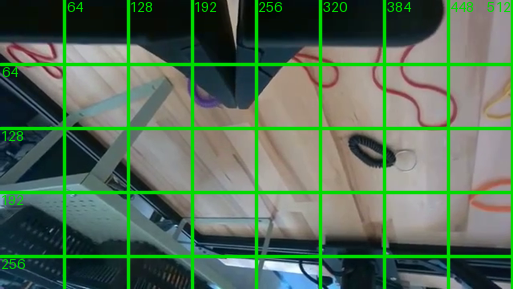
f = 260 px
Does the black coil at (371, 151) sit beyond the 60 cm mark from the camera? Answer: Nope
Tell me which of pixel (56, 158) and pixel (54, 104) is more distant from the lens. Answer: pixel (56, 158)
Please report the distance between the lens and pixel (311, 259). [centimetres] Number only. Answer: 52.6
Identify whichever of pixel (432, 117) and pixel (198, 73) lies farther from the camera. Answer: pixel (432, 117)
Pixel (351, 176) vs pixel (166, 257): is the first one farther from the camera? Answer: Yep
